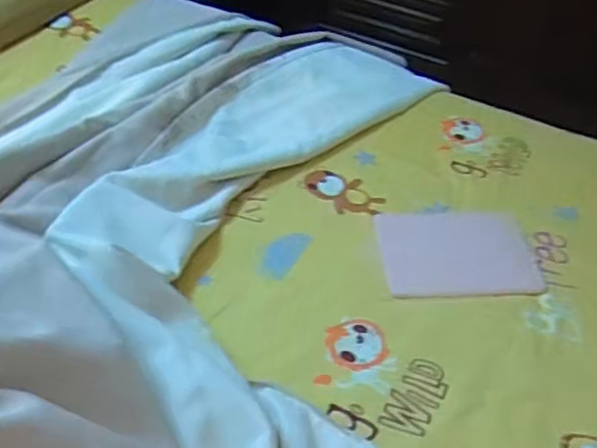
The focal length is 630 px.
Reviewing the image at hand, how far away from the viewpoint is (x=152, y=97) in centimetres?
112.4

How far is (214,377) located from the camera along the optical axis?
703mm

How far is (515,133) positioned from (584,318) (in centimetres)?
44.3

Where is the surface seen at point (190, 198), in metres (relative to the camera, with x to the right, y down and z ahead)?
(-0.173, -0.042, 1.011)

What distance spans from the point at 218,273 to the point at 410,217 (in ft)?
1.11

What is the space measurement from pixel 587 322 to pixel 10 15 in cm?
131.4

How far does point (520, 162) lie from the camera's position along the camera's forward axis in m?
1.15

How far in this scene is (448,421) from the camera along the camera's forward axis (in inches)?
30.58

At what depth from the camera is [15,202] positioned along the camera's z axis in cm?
85.3

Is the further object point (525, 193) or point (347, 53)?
point (347, 53)

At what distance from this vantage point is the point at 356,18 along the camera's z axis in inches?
99.16

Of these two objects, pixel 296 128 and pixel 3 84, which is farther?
pixel 3 84

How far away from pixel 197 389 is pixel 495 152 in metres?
0.76

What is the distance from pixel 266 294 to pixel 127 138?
1.214ft

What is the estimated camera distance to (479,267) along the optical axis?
97.2 cm

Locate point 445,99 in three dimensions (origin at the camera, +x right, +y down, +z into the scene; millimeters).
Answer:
(306, -260, 1313)

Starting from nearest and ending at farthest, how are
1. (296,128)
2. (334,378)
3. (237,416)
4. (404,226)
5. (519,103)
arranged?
(237,416) → (334,378) → (404,226) → (296,128) → (519,103)

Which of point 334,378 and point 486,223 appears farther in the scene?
point 486,223

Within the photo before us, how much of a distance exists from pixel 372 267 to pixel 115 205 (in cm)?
39.3

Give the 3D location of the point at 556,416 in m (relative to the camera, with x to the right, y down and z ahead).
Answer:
(0.328, 0.245, 0.799)

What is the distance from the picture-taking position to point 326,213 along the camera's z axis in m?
1.05

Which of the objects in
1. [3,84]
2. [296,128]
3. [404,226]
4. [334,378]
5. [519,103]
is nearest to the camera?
[334,378]

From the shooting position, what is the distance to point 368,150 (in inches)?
45.89
